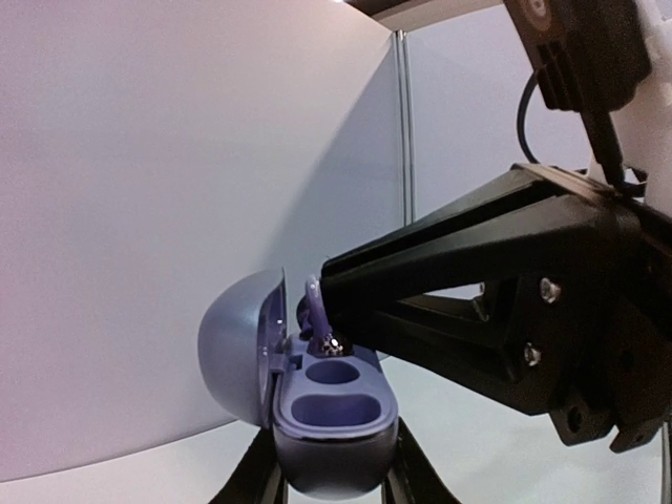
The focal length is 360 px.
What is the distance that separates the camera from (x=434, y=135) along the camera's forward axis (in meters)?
0.903

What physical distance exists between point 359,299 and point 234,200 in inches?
21.62

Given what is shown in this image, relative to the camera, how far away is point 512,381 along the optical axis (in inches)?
3.53

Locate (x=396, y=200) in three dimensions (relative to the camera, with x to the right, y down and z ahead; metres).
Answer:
(0.170, -0.125, 0.950)

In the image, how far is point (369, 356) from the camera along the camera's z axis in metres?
0.097

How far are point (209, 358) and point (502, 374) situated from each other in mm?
82

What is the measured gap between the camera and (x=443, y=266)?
0.279 feet

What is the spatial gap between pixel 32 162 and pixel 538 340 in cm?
56.8

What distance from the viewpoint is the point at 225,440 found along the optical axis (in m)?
0.541

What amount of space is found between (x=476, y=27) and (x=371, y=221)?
58.9cm

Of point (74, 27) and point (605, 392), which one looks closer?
point (605, 392)

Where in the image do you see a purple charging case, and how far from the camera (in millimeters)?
(336, 415), 74 millimeters

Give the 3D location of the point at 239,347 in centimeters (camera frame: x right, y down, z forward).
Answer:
(-2.2, 2.4, 8.1)

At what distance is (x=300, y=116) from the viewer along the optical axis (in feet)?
2.276

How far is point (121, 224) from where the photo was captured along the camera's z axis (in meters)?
0.467

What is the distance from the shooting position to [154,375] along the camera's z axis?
1.667 ft

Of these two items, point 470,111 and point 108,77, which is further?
point 470,111

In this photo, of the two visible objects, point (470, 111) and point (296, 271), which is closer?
point (296, 271)
